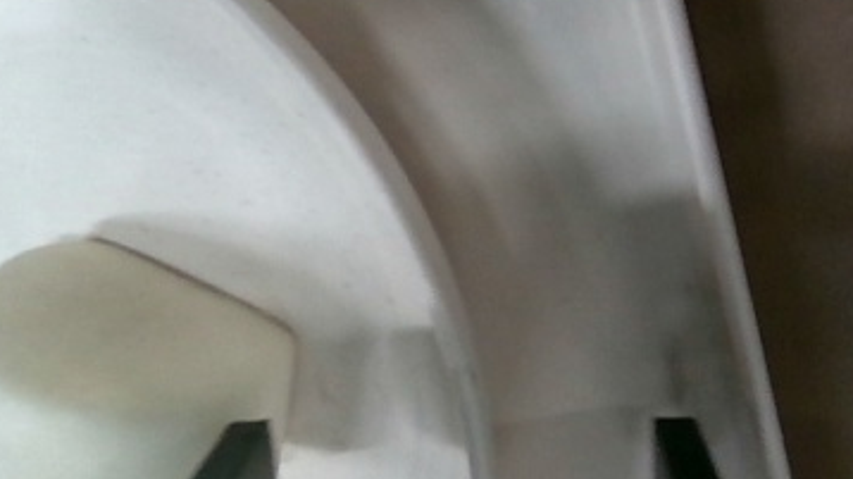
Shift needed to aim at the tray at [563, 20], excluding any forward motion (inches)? 0.7 in to the right / 3.0 in up.
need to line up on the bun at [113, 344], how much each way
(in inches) 2.5 in to the left / 0.8 in up.
